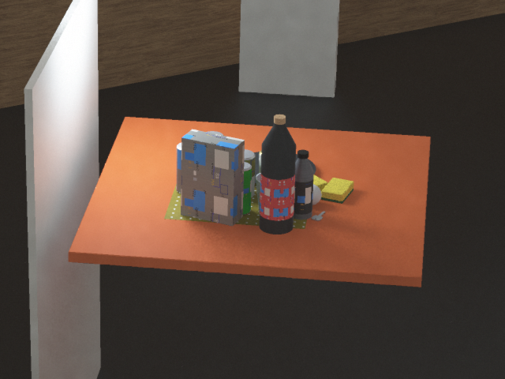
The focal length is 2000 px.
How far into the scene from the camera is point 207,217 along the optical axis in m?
5.20

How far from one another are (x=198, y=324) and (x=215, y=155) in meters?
1.44

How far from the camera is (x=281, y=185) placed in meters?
5.08

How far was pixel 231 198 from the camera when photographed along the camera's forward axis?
5145 millimetres

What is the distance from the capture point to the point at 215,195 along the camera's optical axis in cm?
516.1

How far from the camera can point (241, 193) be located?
17.006ft

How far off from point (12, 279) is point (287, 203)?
1841 mm

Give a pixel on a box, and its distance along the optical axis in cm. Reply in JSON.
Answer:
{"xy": [212, 177], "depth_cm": 514.4}

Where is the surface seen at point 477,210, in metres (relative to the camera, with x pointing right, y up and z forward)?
(0.820, -0.076, 7.274)

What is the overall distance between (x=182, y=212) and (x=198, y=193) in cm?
7.9

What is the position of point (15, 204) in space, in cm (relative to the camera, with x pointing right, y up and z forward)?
(-85.7, -5.6, 721.9)

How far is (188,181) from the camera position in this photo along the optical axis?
5181mm

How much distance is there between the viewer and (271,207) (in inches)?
201.16

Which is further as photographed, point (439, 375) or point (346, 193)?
point (439, 375)

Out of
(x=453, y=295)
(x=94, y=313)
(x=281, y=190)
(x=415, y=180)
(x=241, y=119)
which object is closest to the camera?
(x=281, y=190)

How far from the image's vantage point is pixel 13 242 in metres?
6.95

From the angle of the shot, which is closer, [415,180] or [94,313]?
[415,180]

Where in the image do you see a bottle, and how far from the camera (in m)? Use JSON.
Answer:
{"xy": [303, 186], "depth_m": 5.182}

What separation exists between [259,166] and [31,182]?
66.8 cm
